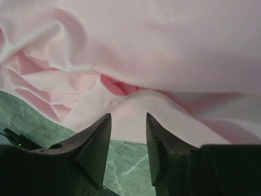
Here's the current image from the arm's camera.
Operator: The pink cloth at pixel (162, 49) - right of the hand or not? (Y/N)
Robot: Y
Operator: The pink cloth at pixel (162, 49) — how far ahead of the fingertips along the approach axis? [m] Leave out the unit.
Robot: 0.043
